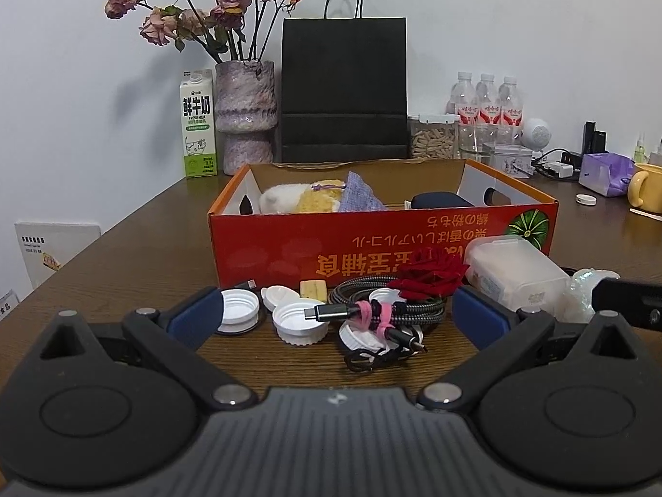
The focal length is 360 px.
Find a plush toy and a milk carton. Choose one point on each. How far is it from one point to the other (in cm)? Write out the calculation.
Plush toy: pixel (323, 196), depth ~ 38.9 cm
Milk carton: pixel (197, 126), depth ~ 71.0 cm
Gap in the image plane ~ 31.9 cm
Depth gap = 71.0 - 38.9 = 32.1 cm
Total distance = sqrt(gap in the image plane**2 + depth gap**2) = sqrt(31.9**2 + 32.1**2) = 45.3 cm
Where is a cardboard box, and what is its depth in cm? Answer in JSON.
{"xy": [334, 248], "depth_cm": 29.1}
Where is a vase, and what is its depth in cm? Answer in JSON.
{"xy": [243, 95], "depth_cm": 67.3}
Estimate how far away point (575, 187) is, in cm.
63.6
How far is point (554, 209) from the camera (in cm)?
30.6
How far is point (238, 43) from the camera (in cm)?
63.9
